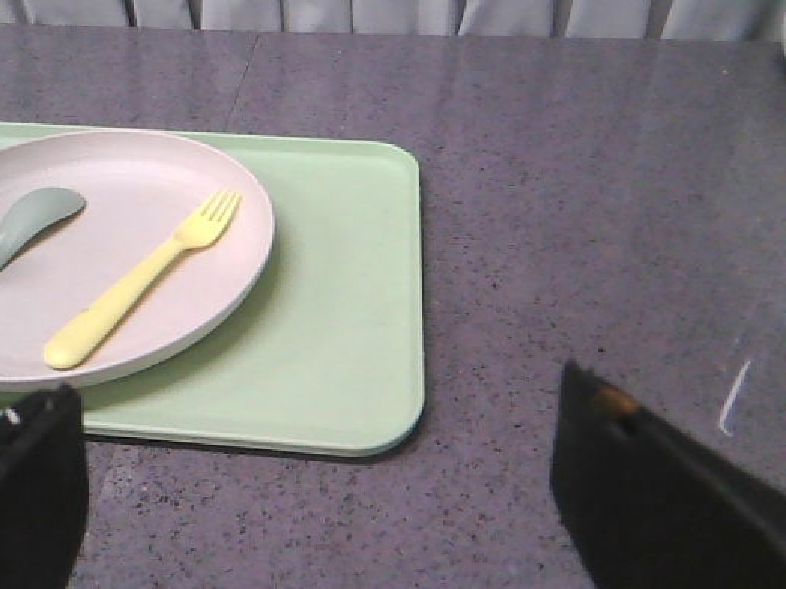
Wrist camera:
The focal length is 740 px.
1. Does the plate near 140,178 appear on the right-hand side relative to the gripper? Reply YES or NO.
NO
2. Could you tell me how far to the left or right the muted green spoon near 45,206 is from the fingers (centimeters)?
Roughly 16.5 centimeters left.
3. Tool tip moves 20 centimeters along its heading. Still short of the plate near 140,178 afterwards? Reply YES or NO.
YES
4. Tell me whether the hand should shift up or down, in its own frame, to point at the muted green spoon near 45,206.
Shift down.
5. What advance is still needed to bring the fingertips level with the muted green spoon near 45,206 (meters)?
I'd say 0.342 meters.
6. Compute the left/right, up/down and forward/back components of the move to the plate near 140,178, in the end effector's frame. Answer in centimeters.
It's 11.5 centimeters left, 7.0 centimeters down and 38.8 centimeters forward in the gripper's frame.
